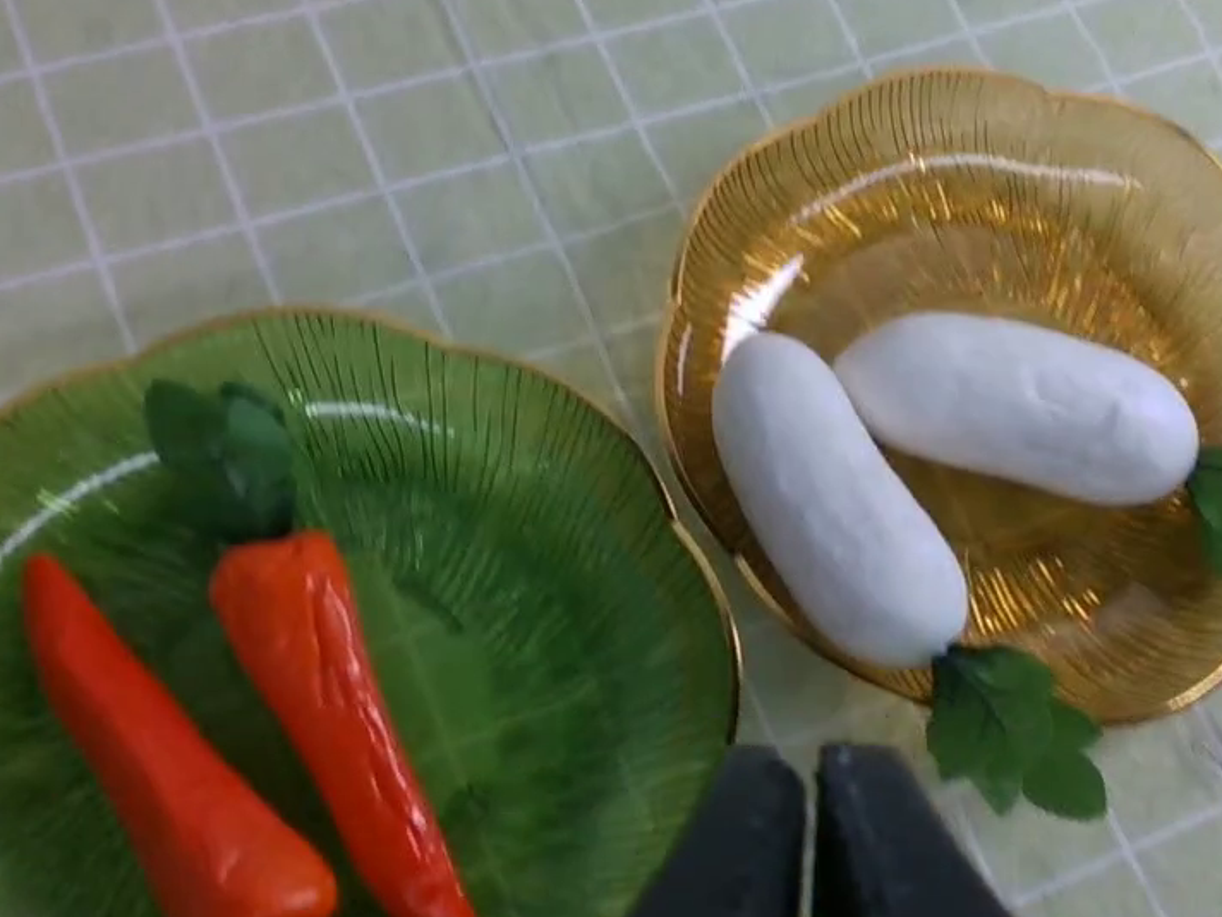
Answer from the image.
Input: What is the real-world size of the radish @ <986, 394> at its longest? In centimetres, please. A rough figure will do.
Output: close to 13 cm
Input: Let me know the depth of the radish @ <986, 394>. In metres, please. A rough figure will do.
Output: 0.51 m or so.
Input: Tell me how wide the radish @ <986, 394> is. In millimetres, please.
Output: About 52 mm across.
